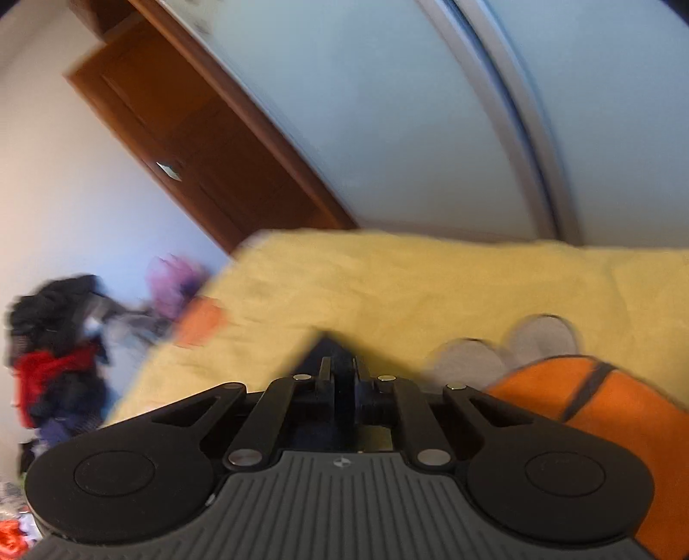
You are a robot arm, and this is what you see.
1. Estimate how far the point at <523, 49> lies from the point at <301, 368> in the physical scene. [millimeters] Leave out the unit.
475
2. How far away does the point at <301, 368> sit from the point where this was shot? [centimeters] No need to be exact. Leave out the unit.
21
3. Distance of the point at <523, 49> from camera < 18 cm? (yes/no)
no
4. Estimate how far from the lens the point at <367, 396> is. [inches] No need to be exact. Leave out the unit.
4
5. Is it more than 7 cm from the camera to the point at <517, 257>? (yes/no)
yes
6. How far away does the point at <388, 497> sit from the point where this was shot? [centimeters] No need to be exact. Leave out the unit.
5
